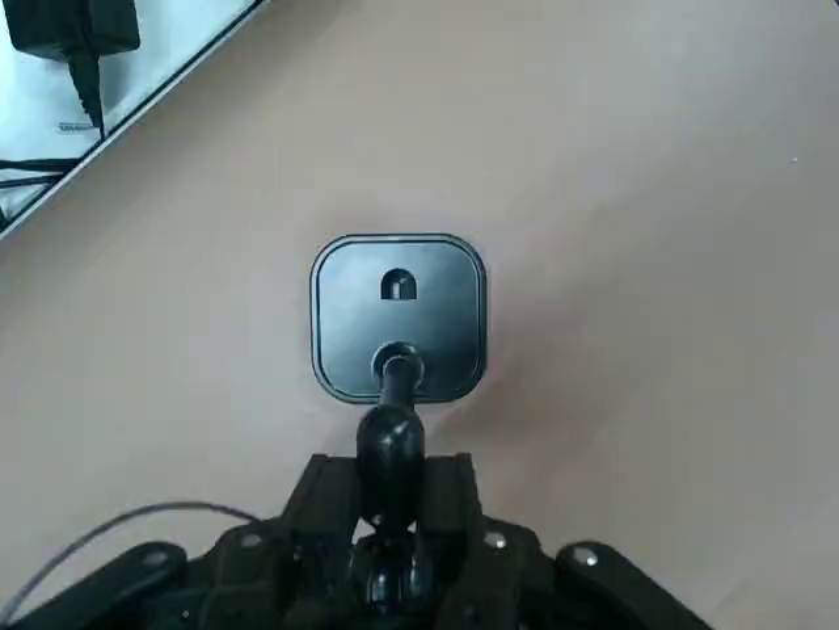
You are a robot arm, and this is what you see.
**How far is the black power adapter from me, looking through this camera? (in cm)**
approx. 33.5 centimeters

